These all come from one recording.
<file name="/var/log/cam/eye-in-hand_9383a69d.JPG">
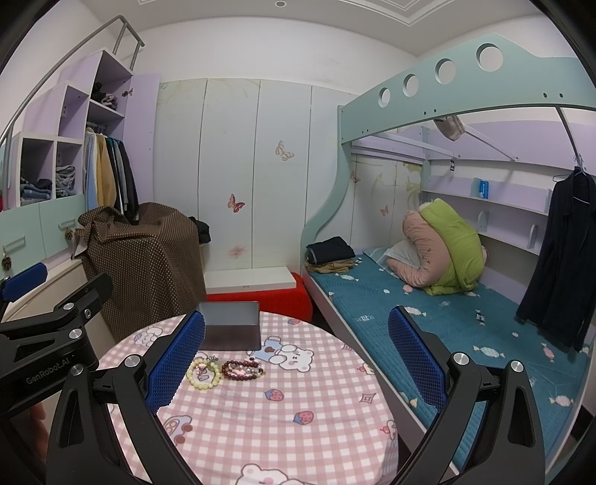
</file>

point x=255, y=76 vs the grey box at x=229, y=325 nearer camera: The grey box at x=229, y=325.
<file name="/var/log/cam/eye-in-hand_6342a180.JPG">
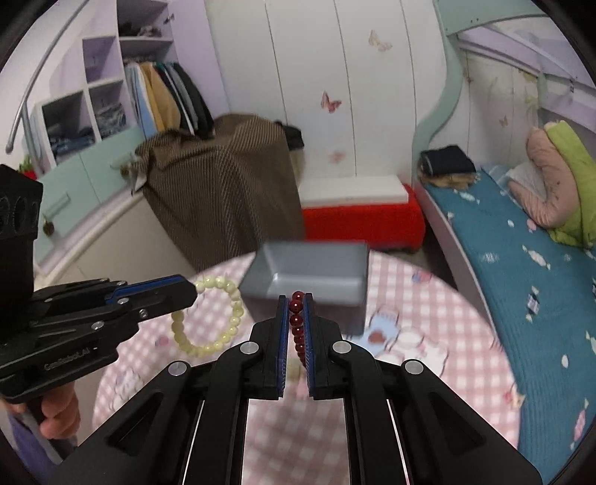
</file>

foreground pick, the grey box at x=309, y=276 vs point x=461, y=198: The grey box at x=309, y=276.
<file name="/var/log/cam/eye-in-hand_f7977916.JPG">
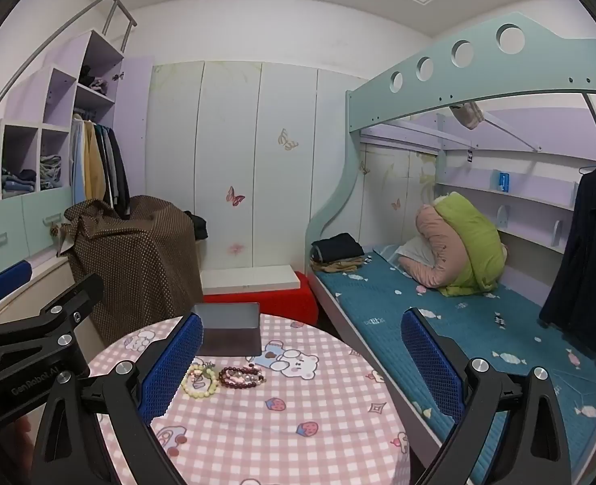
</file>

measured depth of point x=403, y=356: 31.5 inches.
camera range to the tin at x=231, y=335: 16.7 inches.
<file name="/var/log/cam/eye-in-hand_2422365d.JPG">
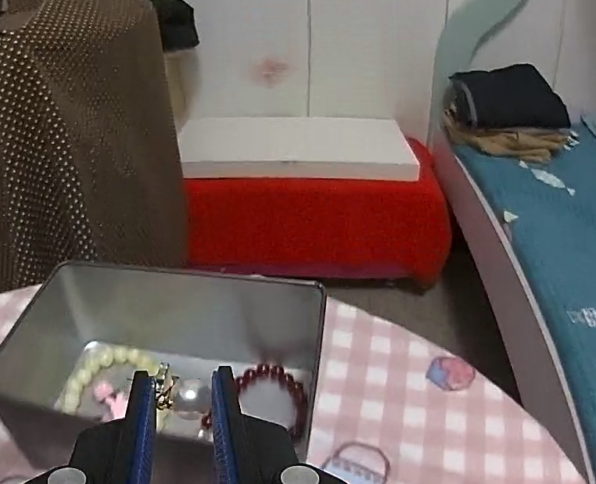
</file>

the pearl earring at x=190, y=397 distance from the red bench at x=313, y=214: 39.1 inches.
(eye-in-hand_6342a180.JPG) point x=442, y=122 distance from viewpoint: 41.3 inches.
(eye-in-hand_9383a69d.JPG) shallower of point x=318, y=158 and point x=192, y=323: Point x=192, y=323.
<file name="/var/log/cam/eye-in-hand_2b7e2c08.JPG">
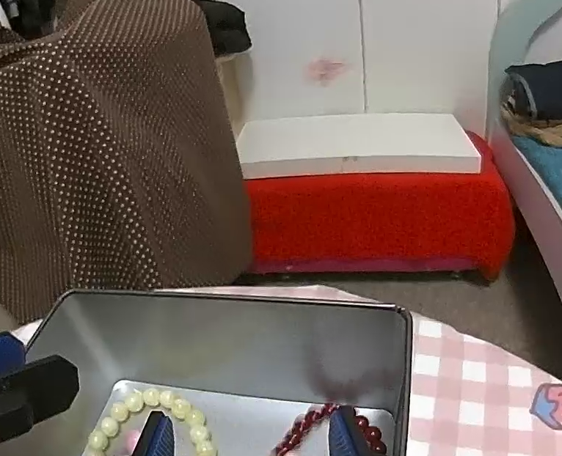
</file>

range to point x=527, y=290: 47.2 inches.
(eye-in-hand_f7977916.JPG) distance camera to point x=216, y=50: 52.1 inches.
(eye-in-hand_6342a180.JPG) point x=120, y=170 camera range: 29.7 inches.
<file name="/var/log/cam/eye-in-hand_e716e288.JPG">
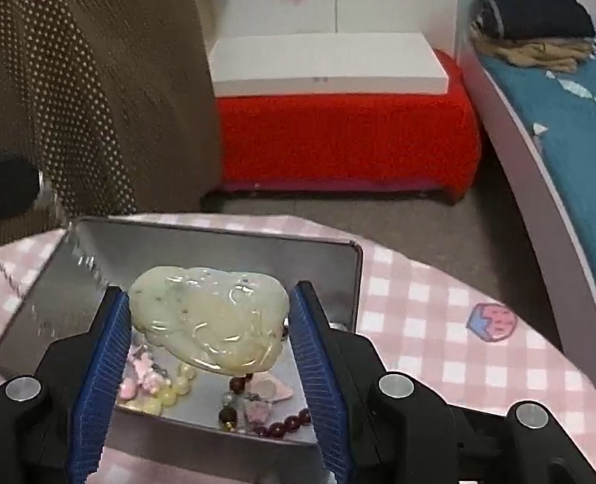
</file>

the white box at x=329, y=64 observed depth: 45.9 inches.
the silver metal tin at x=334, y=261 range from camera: 8.4 inches.
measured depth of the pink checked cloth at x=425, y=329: 9.9 inches.
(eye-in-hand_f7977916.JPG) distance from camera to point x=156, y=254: 33.8 inches.
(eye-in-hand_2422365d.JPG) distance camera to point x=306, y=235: 49.8 inches.
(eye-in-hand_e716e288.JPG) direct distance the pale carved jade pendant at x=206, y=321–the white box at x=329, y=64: 45.6 inches.
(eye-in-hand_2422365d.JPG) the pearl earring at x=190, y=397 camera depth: 9.9 inches.
